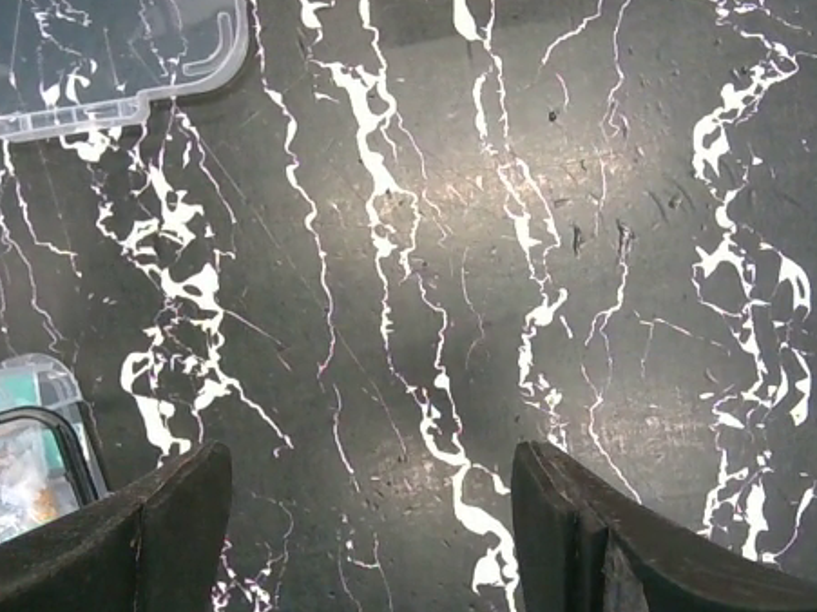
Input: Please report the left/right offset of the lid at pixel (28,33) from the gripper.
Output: Left 6.5 inches
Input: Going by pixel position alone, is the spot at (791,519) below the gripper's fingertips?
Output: Yes
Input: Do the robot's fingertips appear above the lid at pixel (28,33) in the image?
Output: No
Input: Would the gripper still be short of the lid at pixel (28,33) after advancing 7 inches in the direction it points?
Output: Yes
